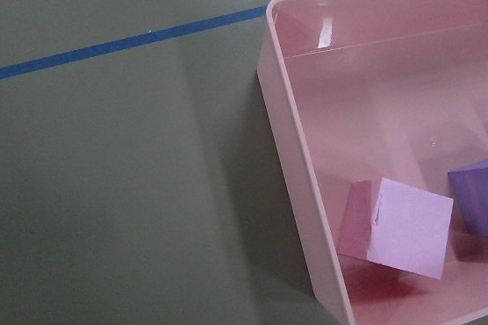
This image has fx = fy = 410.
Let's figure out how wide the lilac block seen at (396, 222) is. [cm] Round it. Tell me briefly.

8 cm or so.

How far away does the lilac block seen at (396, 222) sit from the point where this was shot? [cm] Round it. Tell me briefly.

32 cm.

